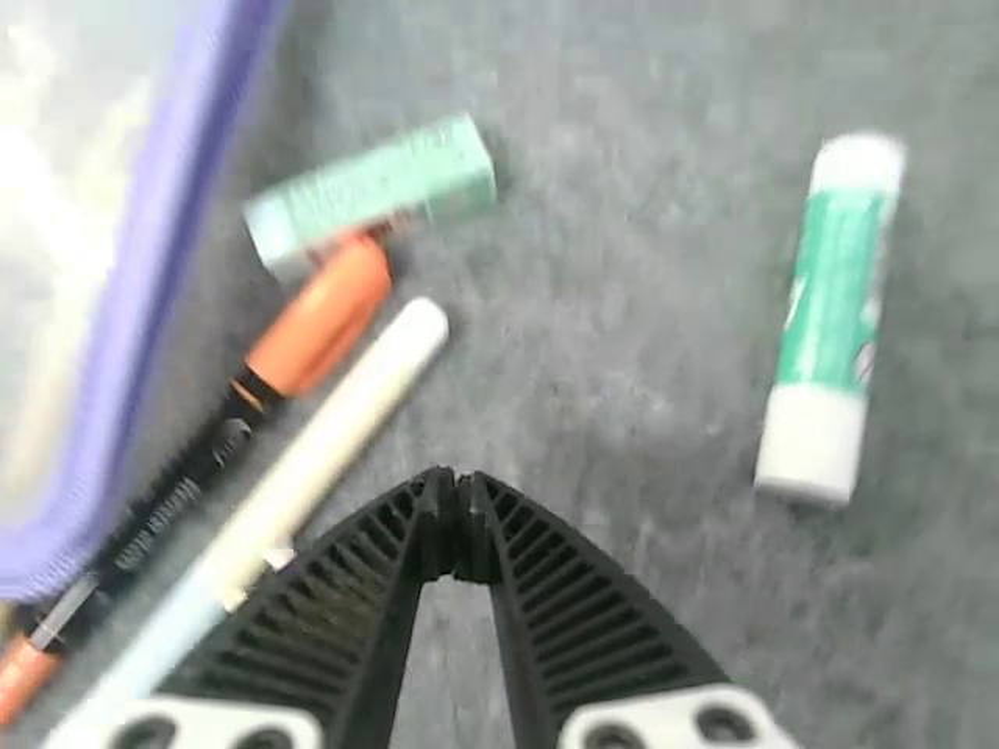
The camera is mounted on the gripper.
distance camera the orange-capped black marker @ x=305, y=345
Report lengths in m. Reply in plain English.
The estimated depth of the orange-capped black marker @ x=305, y=345 from the camera is 0.166m.

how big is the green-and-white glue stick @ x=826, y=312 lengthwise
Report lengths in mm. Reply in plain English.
Along its longest axis, the green-and-white glue stick @ x=826, y=312 measures 85mm.

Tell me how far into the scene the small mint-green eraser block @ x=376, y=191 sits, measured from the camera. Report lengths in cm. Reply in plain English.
The camera sees the small mint-green eraser block @ x=376, y=191 at a depth of 16.8cm.

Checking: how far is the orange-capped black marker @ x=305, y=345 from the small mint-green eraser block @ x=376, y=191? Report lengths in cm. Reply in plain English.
The distance from the orange-capped black marker @ x=305, y=345 to the small mint-green eraser block @ x=376, y=191 is 4.1cm.

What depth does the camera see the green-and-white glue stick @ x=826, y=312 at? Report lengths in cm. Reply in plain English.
From the viewpoint of this photo, the green-and-white glue stick @ x=826, y=312 is 15.4cm away.

